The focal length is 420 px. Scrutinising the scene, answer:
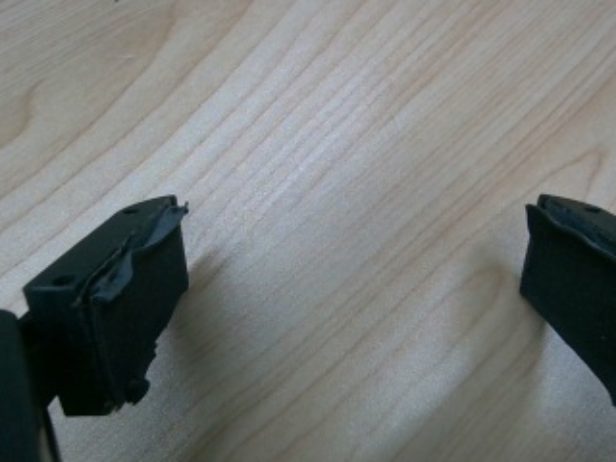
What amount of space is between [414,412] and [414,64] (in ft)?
0.325

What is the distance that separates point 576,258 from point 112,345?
78mm

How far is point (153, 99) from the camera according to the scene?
0.125m

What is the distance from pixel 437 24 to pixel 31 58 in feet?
0.423

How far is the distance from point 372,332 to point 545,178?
64 millimetres

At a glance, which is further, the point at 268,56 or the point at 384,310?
the point at 268,56

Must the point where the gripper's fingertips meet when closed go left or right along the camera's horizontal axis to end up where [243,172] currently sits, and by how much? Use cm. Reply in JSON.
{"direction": "left", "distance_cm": 3.2}

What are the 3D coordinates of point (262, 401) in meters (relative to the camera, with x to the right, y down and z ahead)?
(-0.010, 0.037, 0.090)

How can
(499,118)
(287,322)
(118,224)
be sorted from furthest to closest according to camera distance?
1. (499,118)
2. (287,322)
3. (118,224)

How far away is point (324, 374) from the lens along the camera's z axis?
0.092 meters

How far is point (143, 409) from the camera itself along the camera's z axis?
0.090m

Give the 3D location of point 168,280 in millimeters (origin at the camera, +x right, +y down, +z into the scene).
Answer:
(-26, 9, 78)

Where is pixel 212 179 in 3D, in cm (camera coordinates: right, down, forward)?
(-2.5, -1.4, 11.3)

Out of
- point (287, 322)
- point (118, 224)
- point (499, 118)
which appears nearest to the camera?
point (118, 224)

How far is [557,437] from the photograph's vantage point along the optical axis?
8.5cm

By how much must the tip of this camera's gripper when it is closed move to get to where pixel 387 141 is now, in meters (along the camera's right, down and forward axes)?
(0.007, -0.027, 0.005)

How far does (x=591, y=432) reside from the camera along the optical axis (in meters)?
0.085

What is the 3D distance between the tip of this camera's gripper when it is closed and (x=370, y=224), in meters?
0.006

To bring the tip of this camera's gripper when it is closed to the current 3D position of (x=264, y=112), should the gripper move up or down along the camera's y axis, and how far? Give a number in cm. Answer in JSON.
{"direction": "up", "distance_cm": 3.6}

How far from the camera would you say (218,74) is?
0.128 metres

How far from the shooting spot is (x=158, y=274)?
0.244 ft

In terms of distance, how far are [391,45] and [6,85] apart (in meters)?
0.118

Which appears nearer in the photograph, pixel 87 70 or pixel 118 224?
pixel 118 224

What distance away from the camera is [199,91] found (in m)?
0.125

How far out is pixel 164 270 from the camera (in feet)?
0.250

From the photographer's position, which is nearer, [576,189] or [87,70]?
[576,189]

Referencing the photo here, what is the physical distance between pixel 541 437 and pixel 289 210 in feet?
0.250
